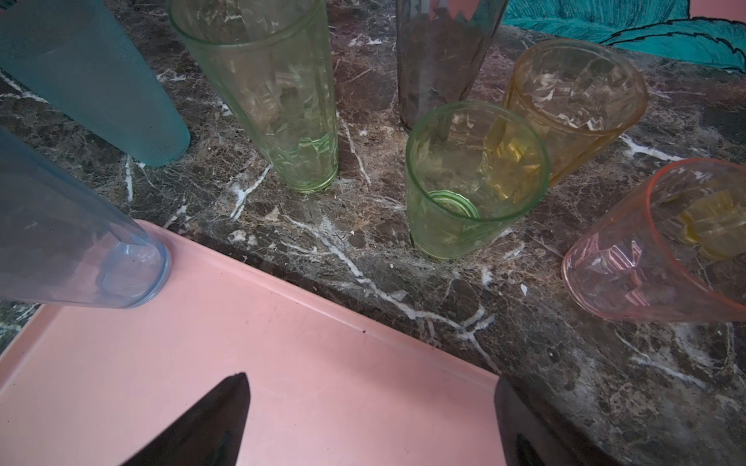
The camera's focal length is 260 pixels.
Question: Could a small leftward step, from the camera's view, help line the gripper up with the frosted tumbler located at (68, 52)?
Answer: yes

Question: Which half of the photo, left or right, would you crop off to keep the frosted tumbler located at (68, 52)?
Answer: right

